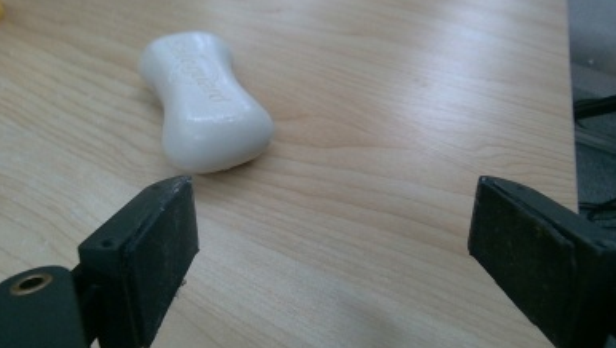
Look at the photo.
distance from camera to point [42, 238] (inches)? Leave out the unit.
5.6
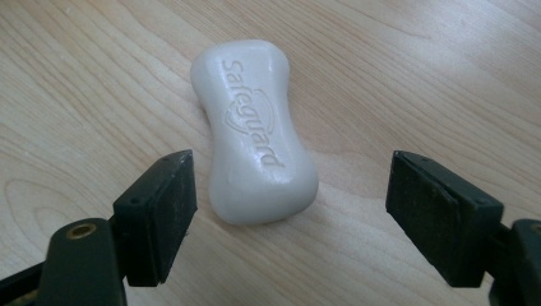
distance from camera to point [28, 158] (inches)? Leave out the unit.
5.7
